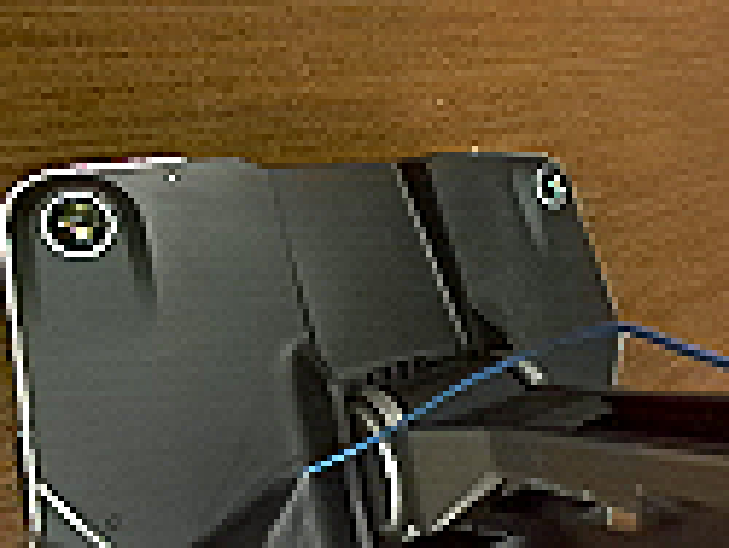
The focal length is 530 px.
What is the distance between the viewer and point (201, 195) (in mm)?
496

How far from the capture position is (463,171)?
638 millimetres

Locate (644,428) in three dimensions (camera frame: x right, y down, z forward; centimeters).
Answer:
(16.0, 8.9, 29.7)

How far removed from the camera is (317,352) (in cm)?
50.8

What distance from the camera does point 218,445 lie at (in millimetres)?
441

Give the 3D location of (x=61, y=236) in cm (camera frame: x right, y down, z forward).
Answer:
(-24.1, -3.0, 43.2)

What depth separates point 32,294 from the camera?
0.418 m

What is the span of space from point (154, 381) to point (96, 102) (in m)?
0.497

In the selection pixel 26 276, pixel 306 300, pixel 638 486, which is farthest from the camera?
pixel 306 300

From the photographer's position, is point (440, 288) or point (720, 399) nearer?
point (720, 399)

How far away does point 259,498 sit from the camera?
17.30 inches

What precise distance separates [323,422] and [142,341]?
0.544 feet

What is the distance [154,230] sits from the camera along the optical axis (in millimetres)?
470

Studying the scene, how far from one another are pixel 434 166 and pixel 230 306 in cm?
29.4

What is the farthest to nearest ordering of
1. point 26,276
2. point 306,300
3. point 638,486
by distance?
1. point 306,300
2. point 26,276
3. point 638,486

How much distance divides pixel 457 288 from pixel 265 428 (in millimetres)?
263

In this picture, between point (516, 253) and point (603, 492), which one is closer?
point (603, 492)

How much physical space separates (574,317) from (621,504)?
0.439 m

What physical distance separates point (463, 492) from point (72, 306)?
33.0cm

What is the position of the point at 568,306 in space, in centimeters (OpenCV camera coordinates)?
(25.3, 4.0, 64.8)

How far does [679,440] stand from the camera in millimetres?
246

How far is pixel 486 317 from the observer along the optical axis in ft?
1.923

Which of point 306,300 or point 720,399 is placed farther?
point 306,300
